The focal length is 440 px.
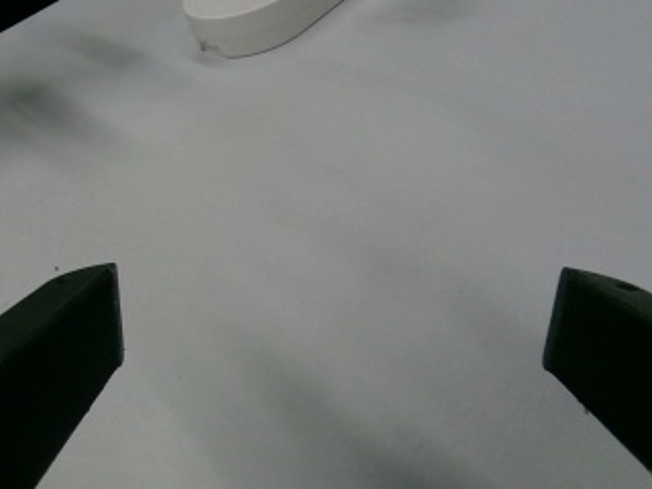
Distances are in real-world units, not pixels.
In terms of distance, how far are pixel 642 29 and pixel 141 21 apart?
37.3 centimetres

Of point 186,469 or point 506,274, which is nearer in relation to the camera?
point 186,469

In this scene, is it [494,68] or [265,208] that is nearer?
[265,208]

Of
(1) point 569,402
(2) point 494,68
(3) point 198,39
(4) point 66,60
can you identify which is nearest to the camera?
(1) point 569,402

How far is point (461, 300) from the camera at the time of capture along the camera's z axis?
0.552 ft

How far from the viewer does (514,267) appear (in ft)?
0.564

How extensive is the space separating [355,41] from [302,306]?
19.1 cm

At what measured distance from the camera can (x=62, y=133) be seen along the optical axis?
0.992 feet

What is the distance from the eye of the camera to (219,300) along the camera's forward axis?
0.190m

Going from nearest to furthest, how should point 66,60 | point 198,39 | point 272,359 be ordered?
point 272,359 < point 198,39 < point 66,60

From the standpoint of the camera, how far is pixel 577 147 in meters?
0.199

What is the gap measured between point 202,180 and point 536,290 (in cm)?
16.9

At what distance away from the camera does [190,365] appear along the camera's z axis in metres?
0.174

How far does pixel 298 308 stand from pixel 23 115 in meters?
0.305

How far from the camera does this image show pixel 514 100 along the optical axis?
22.5cm

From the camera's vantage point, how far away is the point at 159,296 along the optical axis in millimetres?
198

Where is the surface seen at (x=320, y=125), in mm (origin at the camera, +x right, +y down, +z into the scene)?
(-3, -66, 246)

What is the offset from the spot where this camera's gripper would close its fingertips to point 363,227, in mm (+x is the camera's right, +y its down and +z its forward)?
(17, -14, 85)

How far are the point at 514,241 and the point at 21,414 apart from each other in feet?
0.552

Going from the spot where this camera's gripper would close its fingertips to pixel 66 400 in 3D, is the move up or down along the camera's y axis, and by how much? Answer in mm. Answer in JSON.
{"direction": "down", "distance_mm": 20}

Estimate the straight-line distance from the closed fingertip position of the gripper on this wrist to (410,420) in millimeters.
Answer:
68

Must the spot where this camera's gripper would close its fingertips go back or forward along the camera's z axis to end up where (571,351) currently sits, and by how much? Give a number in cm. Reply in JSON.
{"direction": "back", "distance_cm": 2.7}

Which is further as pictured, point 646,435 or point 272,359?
point 272,359

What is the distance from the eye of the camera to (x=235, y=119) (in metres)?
0.267

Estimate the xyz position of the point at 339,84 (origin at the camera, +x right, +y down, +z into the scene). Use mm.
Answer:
(7, -95, 265)

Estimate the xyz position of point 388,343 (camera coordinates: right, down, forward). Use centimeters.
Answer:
(2.2, 3.6, 16.4)

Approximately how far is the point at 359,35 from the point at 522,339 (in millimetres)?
220
